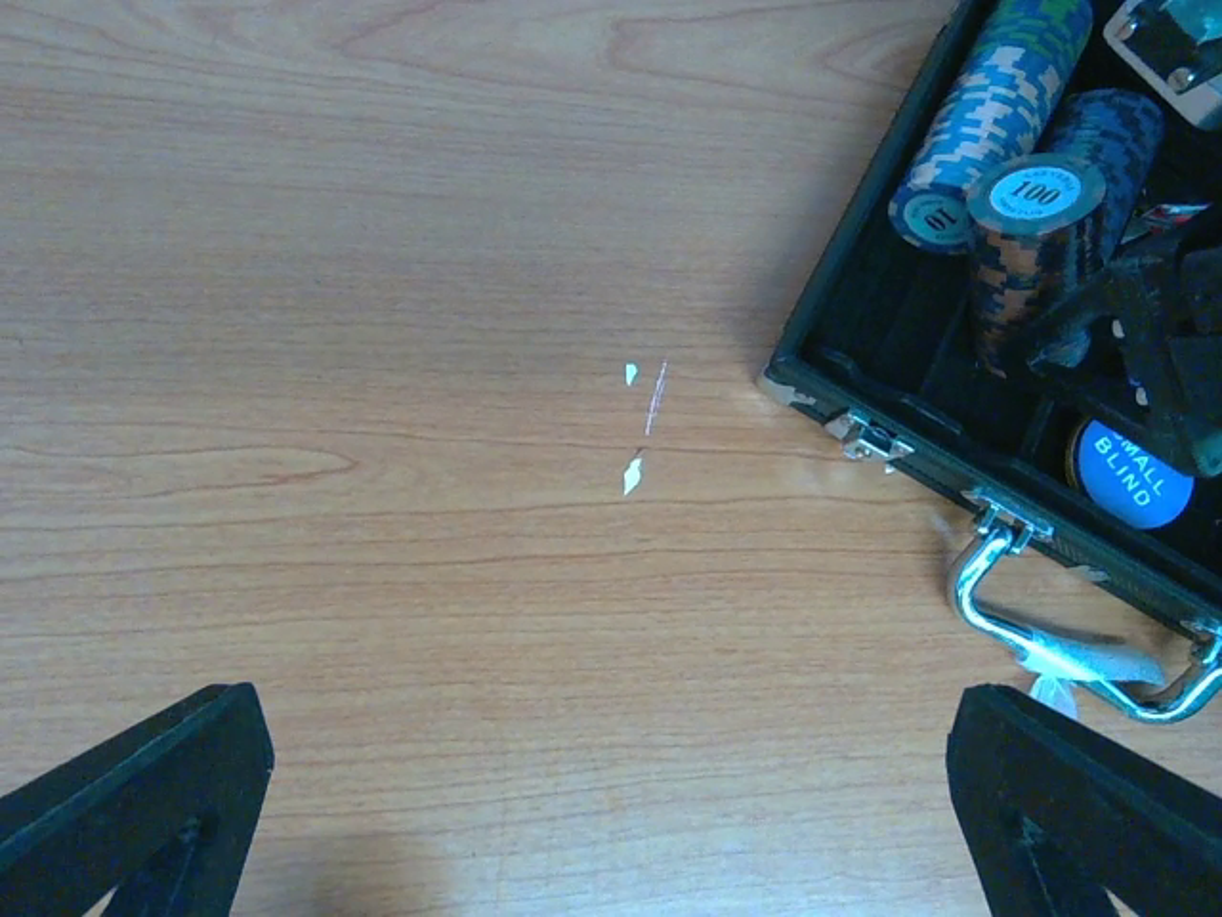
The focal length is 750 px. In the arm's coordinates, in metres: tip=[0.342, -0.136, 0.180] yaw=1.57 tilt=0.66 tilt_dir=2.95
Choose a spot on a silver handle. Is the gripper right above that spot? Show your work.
Silver handle: at (999, 539)
Where the gripper would land: (538, 661)
Gap right in the picture ≈ 0.161 m
Gap up in the picture ≈ 0.042 m
Picture right, in the arm's axes = (cos(yaw), sin(yaw)) = (cos(1.57), sin(1.57)) = (0.001, 1.000)
Picture up, in the arm's axes = (-sin(yaw), cos(yaw)) = (-1.000, 0.001)
Move = gap right * picture right + gap up * picture up = 0.161 * (0.001, 1.000) + 0.042 * (-1.000, 0.001) = (-0.042, 0.161) m
New position = tip + move = (0.342, -0.136) + (-0.042, 0.161) = (0.300, 0.025) m
Distance to move = sqrt((-0.042)^2 + 0.161^2) = 0.166 m
Lined up (within 0.02 m)? 0.166 >= 0.02, so no
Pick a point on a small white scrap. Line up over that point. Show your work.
Small white scrap: at (634, 467)
Where the gripper would land: (538, 661)
Gap right in the picture ≈ 0.034 m
Gap up in the picture ≈ 0.069 m
Picture right, in the arm's axes = (cos(yaw), sin(yaw)) = (cos(1.57), sin(1.57)) = (0.001, 1.000)
Picture up, in the arm's axes = (-sin(yaw), cos(yaw)) = (-1.000, 0.001)
Move = gap right * picture right + gap up * picture up = 0.034 * (0.001, 1.000) + 0.069 * (-1.000, 0.001) = (-0.069, 0.034) m
New position = tip + move = (0.342, -0.136) + (-0.069, 0.034) = (0.273, -0.102) m
Distance to move = sqrt((-0.069)^2 + 0.034^2) = 0.077 m
Already lined up (within 0.02 m)? 0.077 >= 0.02, so no
